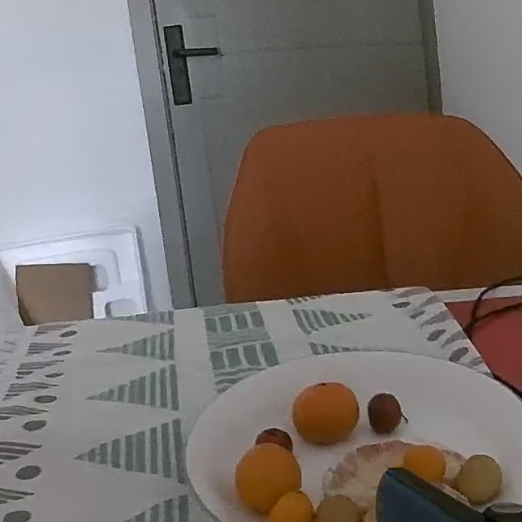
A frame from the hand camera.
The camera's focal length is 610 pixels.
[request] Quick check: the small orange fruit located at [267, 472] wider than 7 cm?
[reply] no
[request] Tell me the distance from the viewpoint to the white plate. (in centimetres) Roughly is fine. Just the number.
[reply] 35
